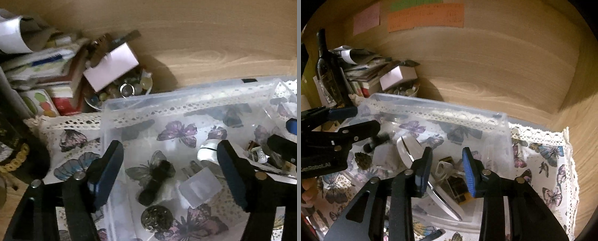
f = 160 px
**Question:** Guess how far the surface at (76, 117) is from the lens. Roughly is fine.
**Answer:** Roughly 0.21 m

**Question:** Give me the depth of the surface at (141, 62). Roughly is fine.
**Answer:** Roughly 0.28 m

**Question:** ok so the surface at (87, 79) and the surface at (194, 57), which one is further away from the camera in this shot
**Answer:** The surface at (194, 57)

**Question:** What's the z-distance of the wooden wall seen at (224, 22) from the camera? Roughly is fine.
**Answer:** Roughly 0.23 m

